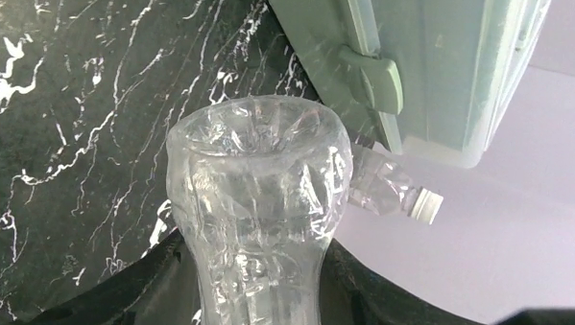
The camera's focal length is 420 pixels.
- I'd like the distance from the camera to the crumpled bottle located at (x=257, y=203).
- about 4.7 in
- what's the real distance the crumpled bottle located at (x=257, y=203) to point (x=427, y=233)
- about 30.9 in
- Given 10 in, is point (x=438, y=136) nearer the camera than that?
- no
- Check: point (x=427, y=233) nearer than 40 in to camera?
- yes
